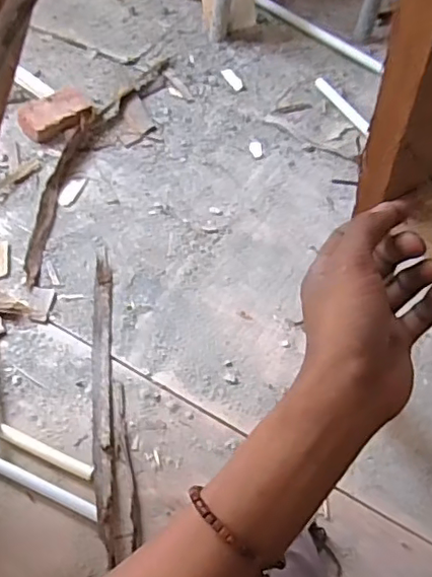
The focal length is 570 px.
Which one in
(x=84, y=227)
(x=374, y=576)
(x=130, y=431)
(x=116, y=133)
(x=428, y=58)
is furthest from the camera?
(x=116, y=133)

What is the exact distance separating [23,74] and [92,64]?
20.3 cm

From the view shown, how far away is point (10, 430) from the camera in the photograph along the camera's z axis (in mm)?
859

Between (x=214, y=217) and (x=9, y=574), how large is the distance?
30.97 inches

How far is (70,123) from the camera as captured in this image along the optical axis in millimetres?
1326

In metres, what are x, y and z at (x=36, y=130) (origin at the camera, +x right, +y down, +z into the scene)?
(-0.405, -0.346, 1.306)

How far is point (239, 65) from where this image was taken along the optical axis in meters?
1.565

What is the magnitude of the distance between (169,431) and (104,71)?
98.5cm

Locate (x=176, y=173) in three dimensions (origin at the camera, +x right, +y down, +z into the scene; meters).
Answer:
(-0.090, -0.242, 1.298)

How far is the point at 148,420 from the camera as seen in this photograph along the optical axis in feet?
2.994

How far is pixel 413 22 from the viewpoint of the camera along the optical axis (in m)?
0.367

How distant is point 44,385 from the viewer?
0.930m

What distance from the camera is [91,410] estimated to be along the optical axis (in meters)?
0.906

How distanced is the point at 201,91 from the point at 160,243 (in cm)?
49.3

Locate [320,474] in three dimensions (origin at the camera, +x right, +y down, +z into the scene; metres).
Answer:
(0.056, 0.101, 0.307)

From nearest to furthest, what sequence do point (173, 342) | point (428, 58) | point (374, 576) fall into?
point (428, 58) → point (374, 576) → point (173, 342)

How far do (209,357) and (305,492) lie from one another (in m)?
0.705

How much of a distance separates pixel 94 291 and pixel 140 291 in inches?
3.36

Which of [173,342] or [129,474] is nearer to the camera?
[129,474]

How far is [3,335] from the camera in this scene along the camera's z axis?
977 millimetres

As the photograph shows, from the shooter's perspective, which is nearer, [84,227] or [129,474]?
[129,474]

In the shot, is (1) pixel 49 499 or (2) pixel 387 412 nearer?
(2) pixel 387 412

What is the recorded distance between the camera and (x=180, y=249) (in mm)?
1161
